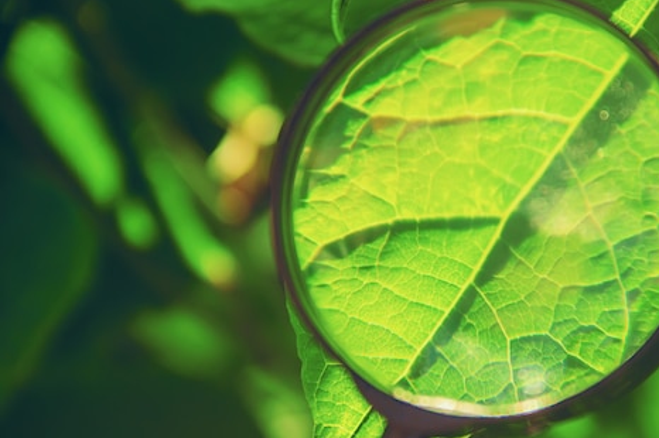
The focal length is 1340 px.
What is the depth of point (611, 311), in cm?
21.9
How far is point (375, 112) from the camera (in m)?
0.22
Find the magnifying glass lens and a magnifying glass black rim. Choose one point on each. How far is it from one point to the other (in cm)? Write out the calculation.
Magnifying glass lens: pixel (491, 205), depth ≈ 22.2 cm
Magnifying glass black rim: pixel (569, 404), depth ≈ 21.3 cm
Gap in the image plane ≈ 3.4 cm
Depth gap = 22.2 - 21.3 = 0.9 cm
Distance = √(gap in the image plane² + depth gap²) = √(3.4² + 0.9²) = 3.5 cm
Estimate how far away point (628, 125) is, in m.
0.22
